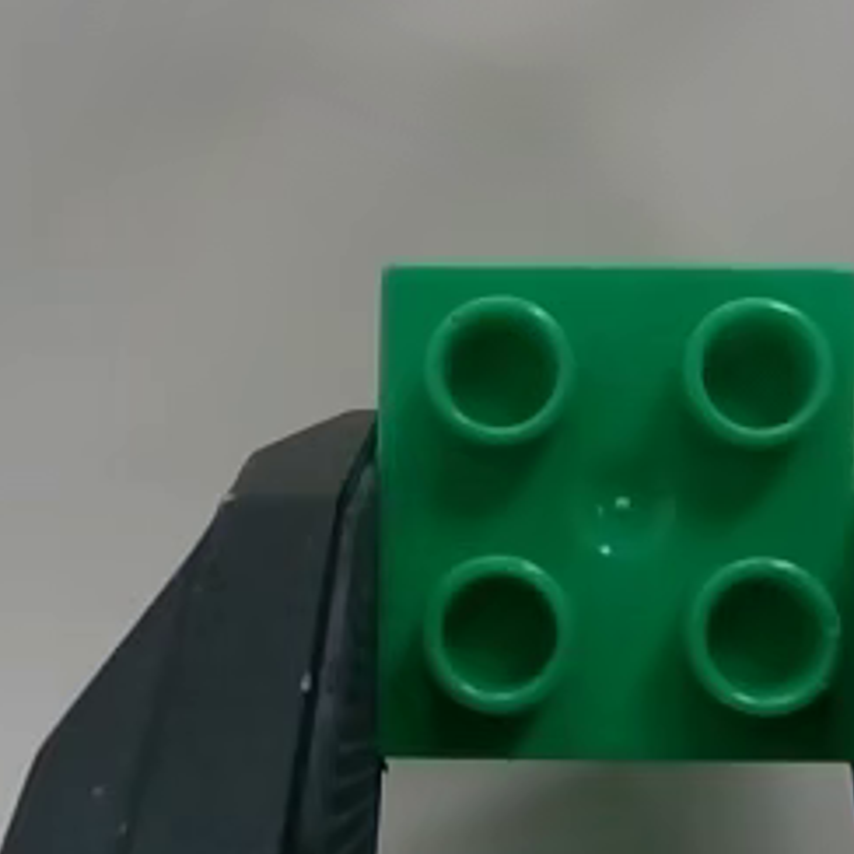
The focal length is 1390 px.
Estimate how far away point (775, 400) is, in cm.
8.7
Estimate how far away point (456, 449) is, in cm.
8.7
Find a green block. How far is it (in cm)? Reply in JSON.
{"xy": [621, 509], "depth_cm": 8.6}
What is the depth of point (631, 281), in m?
0.089
